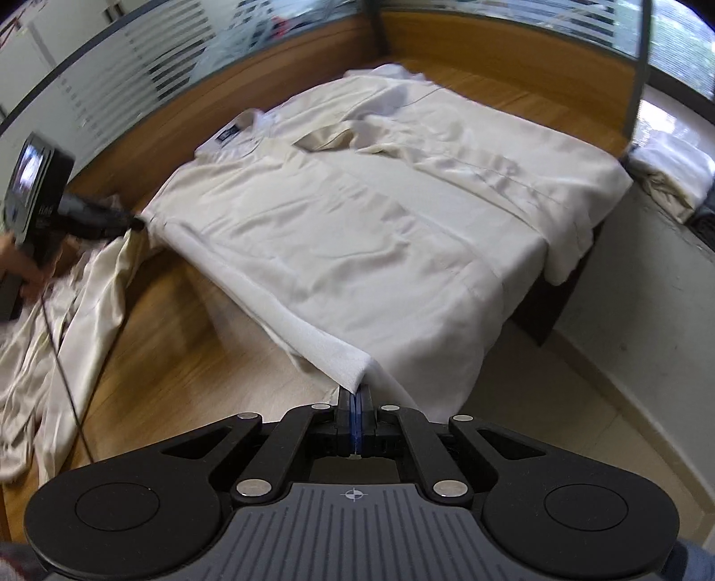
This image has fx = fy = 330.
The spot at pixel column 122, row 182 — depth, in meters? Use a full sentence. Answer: From where the picture was taken, the spot at pixel column 122, row 182 is about 0.506 m away.
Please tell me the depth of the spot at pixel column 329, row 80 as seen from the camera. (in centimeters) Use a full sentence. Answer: The camera sees the spot at pixel column 329, row 80 at a depth of 64.3 cm.
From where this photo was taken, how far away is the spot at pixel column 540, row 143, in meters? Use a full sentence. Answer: Seen from the camera, the spot at pixel column 540, row 143 lies at a depth of 0.358 m.
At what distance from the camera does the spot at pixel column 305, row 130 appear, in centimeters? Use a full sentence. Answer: The spot at pixel column 305, row 130 is at a depth of 47.2 cm.
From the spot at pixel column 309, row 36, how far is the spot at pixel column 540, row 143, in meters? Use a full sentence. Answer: The vector from the spot at pixel column 309, row 36 to the spot at pixel column 540, row 143 has a length of 0.539 m.
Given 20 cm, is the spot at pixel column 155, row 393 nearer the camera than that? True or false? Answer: false
